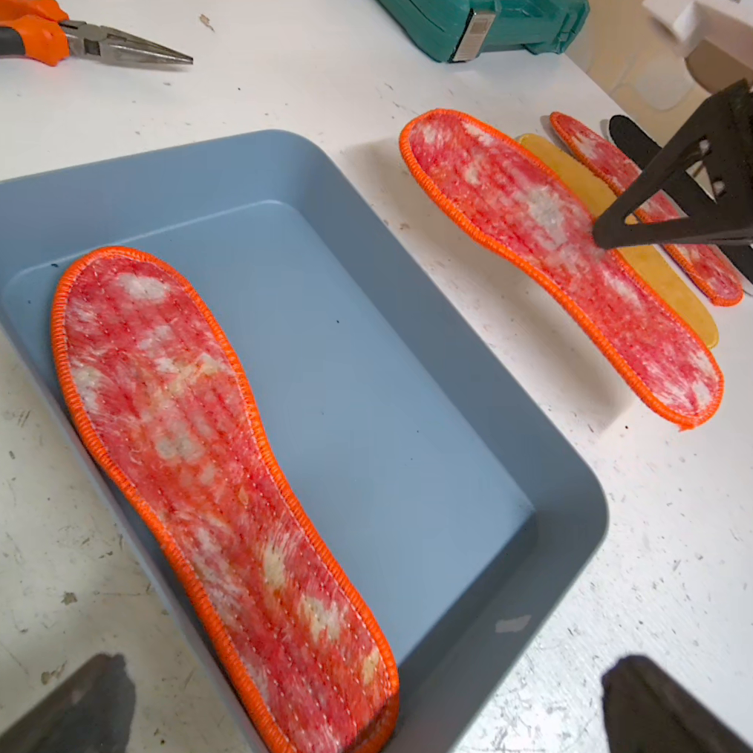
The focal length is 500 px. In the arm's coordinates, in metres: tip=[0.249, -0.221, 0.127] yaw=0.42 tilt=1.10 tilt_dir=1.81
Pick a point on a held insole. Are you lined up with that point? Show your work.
Held insole: at (548, 264)
Where the gripper would land if it went straight down: (276, 716)
Gap right in the image ~ 0.131 m
Gap up in the image ~ 0.214 m
Image right, in the arm's axes = (cos(yaw), sin(yaw)) = (cos(0.42), sin(0.42)) = (0.913, 0.408)
Image up, in the arm's axes = (-sin(yaw), cos(yaw)) = (-0.408, 0.913)
Move = gap right * image right + gap up * image up = 0.131 * (0.913, 0.408) + 0.214 * (-0.408, 0.913) = (0.032, 0.249) m
Target = tip + move = (0.249, -0.221) + (0.032, 0.249) = (0.281, 0.028) m
Length of the move = sqrt(0.032**2 + 0.249**2) = 0.251 m
Lined up (within 0.02 m)? 0.251 >= 0.02, so no
